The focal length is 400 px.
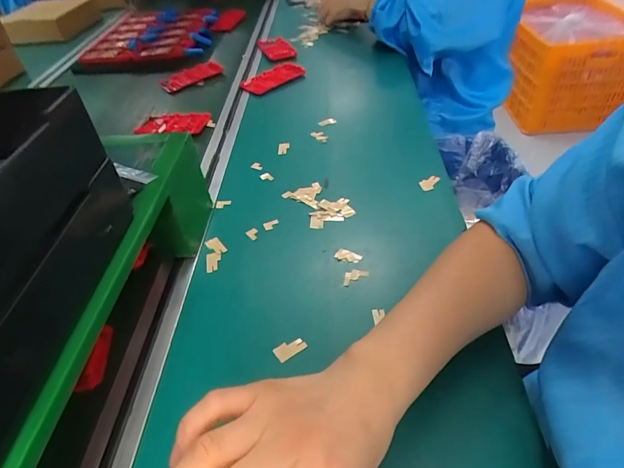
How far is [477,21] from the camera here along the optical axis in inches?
29.55

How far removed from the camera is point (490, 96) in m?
0.975

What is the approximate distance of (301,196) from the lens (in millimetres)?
515

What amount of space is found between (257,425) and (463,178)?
77.3cm

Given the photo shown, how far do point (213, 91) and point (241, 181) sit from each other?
390 mm

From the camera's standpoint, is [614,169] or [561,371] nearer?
[614,169]

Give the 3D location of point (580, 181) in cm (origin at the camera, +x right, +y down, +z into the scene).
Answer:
(18.7, -3.6, 28.1)

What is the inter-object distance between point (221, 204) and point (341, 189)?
479 mm

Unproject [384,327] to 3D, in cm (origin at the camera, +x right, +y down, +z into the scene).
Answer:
(5.1, 6.5, 28.3)

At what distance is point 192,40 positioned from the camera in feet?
3.051

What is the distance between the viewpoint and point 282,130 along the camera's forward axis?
78.7 centimetres

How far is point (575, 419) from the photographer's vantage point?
0.803 feet

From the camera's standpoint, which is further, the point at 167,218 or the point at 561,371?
the point at 167,218

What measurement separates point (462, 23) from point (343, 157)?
334mm

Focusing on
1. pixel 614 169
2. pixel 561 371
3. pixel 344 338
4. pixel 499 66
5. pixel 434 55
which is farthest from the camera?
pixel 344 338

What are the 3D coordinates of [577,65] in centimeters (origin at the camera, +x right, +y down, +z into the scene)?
(99.8, -63.2, 151.1)

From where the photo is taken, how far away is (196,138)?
2.083ft

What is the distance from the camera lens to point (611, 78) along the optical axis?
5.054 ft

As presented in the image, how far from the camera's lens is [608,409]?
9.42 inches

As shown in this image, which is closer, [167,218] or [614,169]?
[614,169]

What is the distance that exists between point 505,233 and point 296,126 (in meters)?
0.544

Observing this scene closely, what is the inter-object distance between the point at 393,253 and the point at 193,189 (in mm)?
655

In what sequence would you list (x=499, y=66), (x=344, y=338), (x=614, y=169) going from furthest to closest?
1. (x=344, y=338)
2. (x=499, y=66)
3. (x=614, y=169)
